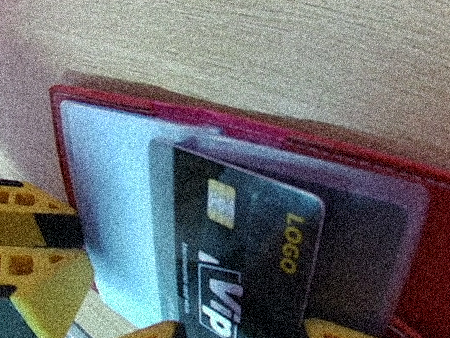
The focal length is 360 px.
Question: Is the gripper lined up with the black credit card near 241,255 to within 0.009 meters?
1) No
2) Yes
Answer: 1) No

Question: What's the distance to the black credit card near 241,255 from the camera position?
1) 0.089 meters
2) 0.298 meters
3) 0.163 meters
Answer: 1) 0.089 meters

